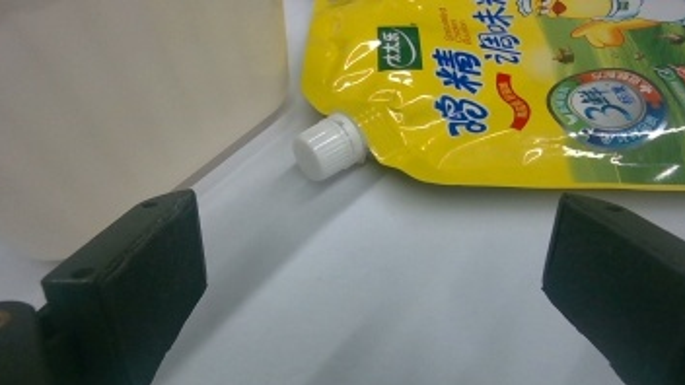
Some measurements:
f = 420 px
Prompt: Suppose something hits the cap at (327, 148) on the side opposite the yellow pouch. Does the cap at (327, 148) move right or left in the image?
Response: right

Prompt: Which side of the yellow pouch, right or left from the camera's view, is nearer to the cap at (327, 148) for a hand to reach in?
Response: left

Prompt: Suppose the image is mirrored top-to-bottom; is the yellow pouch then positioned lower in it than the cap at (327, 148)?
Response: yes

